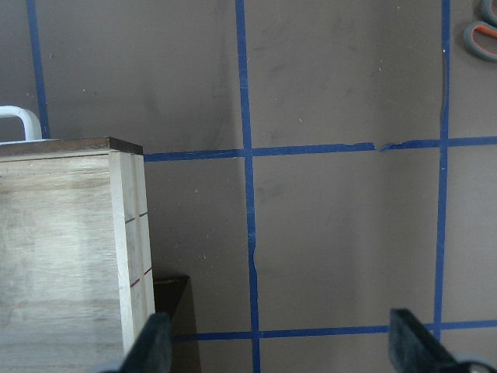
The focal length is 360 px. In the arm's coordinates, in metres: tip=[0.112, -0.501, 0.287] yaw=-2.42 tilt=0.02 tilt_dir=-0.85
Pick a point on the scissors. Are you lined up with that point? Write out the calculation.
Scissors: pixel (474, 46)
Going straight down, the gripper lands at: (261, 215)
Offset right in the image ~ 0.246 m
Offset up in the image ~ 0.191 m
Image right, in the arm's axes = (cos(yaw), sin(yaw)) = (cos(-2.42), sin(-2.42)) = (-0.751, -0.661)
Image up, in the arm's axes = (-sin(yaw), cos(yaw)) = (0.661, -0.751)
Move = offset right * image right + offset up * image up = 0.246 * (-0.751, -0.661) + 0.191 * (0.661, -0.751) = (-0.058, -0.306) m
Goal = tip + move = (0.112, -0.501) + (-0.058, -0.306) = (0.054, -0.807) m
Distance to move = sqrt((-0.058)**2 + (-0.306)**2) = 0.311 m
Lined up (within 0.02 m)? 0.311 >= 0.02, so no
